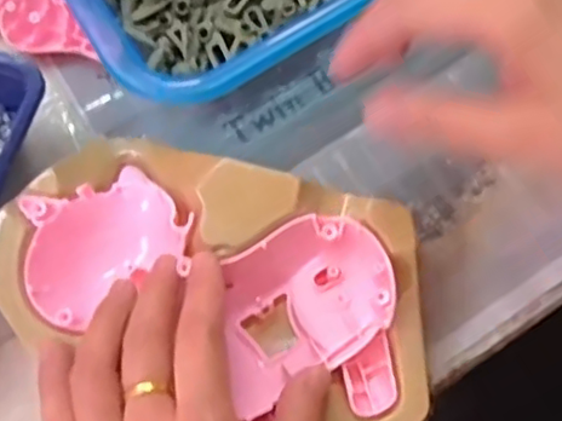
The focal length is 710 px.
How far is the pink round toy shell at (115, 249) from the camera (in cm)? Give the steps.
Edges: (23, 263), (188, 263)
True size ≈ 7.5 cm
Size in pixels = 188 - 23 = 165 px
Depth = focal length * true size / size in pixels = 710 * 7.5 / 165 = 32.3 cm
